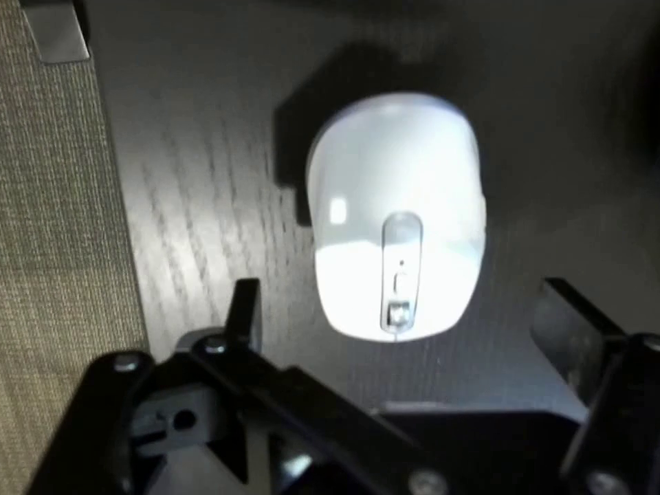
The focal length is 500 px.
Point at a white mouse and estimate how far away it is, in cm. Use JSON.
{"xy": [393, 167], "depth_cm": 16.1}
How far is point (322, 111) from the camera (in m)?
0.185
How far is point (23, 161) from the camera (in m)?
0.936
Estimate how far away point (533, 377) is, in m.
0.225
